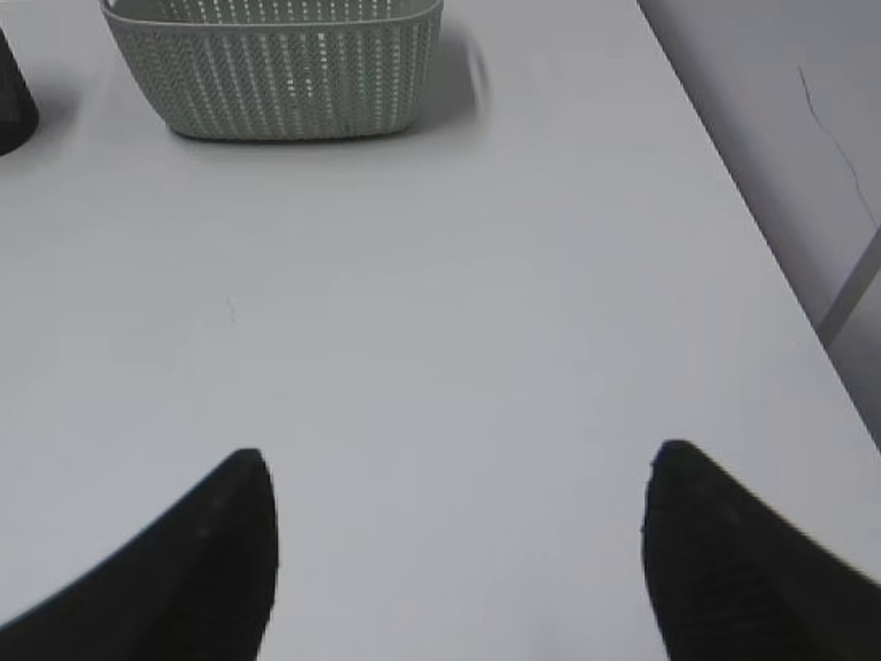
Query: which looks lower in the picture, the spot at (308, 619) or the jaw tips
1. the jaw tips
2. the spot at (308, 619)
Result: 2
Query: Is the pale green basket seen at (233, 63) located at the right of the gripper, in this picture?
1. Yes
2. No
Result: 2
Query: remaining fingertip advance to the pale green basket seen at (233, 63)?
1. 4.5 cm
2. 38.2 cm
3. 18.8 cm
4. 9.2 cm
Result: 2
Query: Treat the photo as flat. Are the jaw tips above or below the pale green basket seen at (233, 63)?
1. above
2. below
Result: 2
